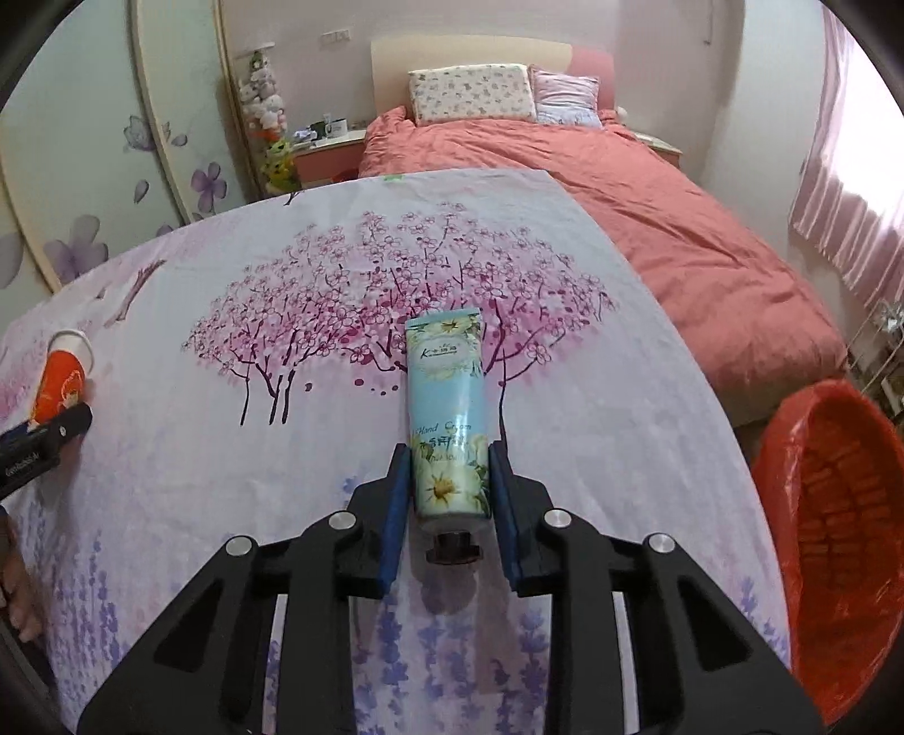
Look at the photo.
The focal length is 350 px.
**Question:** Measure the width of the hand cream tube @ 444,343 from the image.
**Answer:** 2.6 cm

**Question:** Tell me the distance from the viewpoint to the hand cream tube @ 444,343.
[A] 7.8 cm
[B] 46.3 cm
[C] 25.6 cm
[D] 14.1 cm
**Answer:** [D] 14.1 cm

